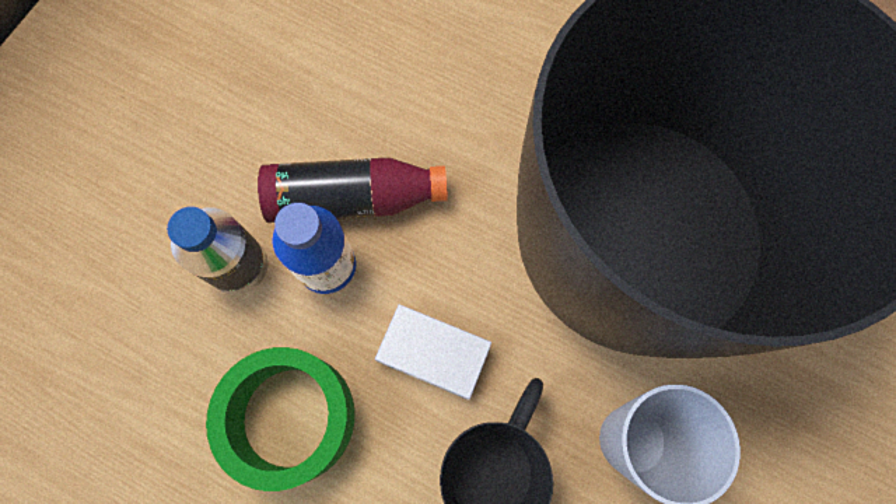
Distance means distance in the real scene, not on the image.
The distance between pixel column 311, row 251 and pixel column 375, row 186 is 93 mm.
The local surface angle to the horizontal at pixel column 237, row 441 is 90 deg.
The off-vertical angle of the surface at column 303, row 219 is 90 deg.
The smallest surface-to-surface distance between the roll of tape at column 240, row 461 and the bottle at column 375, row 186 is 109 mm.
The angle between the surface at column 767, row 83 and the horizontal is 86 deg.
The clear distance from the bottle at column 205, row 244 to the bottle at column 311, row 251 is 25 mm.
